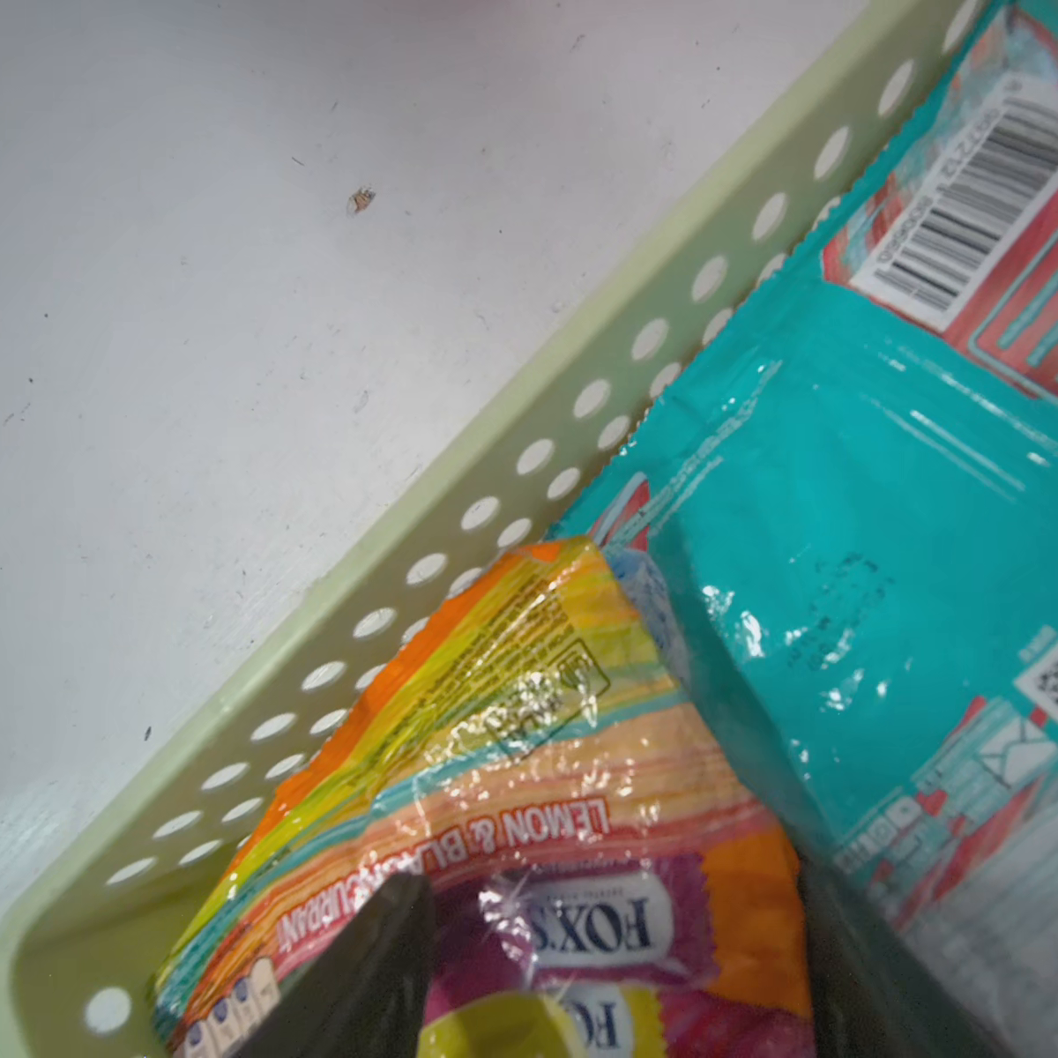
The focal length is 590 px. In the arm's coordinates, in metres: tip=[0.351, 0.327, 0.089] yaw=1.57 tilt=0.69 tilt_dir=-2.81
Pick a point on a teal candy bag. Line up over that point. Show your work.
Teal candy bag: at (970, 549)
Going straight down, the gripper lands at: (604, 893)
Offset right in the picture ≈ 0.059 m
Offset up in the picture ≈ 0.052 m
Picture right, in the arm's axes = (cos(yaw), sin(yaw)) = (cos(1.57), sin(1.57)) = (0.001, 1.000)
Picture up, in the arm's axes = (-sin(yaw), cos(yaw)) = (-1.000, 0.001)
Move = offset right × picture right + offset up × picture up = 0.059 × (0.001, 1.000) + 0.052 × (-1.000, 0.001) = (-0.052, 0.059) m
New position = tip + move = (0.351, 0.327) + (-0.052, 0.059) = (0.299, 0.386) m
Length of the move = √((-0.052)² + 0.059²) = 0.079 m
Lined up already (within 0.02 m)? 0.079 ≥ 0.02, so no
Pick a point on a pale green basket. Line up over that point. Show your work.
Pale green basket: at (419, 567)
Going straight down, the gripper lands at: (604, 893)
Offset right in the picture ≈ -0.039 m
Offset up in the picture ≈ 0.051 m
Picture right, in the arm's axes = (cos(yaw), sin(yaw)) = (cos(1.57), sin(1.57)) = (0.001, 1.000)
Picture up, in the arm's axes = (-sin(yaw), cos(yaw)) = (-1.000, 0.001)
Move = offset right × picture right + offset up × picture up = -0.039 × (0.001, 1.000) + 0.051 × (-1.000, 0.001) = (-0.051, -0.039) m
New position = tip + move = (0.351, 0.327) + (-0.051, -0.039) = (0.300, 0.288) m
Length of the move = √((-0.051)² + (-0.039)²) = 0.064 m
Lined up already (within 0.02 m)? 0.064 ≥ 0.02, so no
